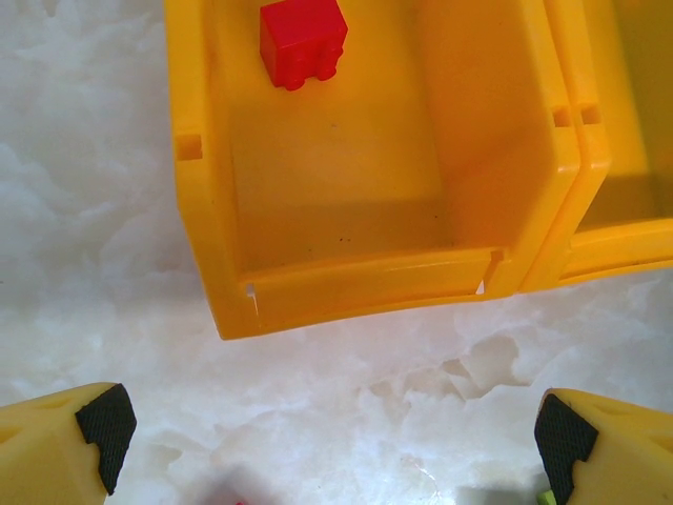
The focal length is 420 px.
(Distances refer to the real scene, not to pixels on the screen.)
**Question:** Based on this photo, what's the distance between the spot at (406, 210) and the spot at (321, 143)?
**Answer:** approx. 52 millimeters

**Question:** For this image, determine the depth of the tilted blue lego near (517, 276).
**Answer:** no tilted blue lego in view

**Question:** Determine whether the red brick near (303, 41) is positioned at a distance of less than 69 millimeters from the camera. Answer yes or no.
**Answer:** no

**Question:** Camera-to-spot at (125, 375) range?
**Answer:** approx. 174 millimeters

